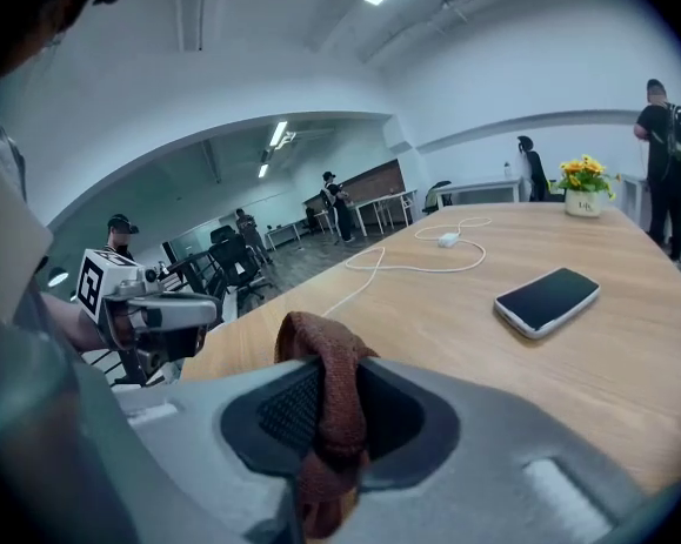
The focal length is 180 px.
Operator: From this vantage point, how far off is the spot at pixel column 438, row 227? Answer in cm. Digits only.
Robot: 56
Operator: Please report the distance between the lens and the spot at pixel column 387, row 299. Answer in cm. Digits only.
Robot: 30
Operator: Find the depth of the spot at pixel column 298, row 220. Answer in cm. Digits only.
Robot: 560
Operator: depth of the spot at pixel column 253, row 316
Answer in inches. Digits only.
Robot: 16
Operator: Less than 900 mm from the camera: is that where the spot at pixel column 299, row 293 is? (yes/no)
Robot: Yes.
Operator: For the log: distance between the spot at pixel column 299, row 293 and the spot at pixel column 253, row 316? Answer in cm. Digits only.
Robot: 13
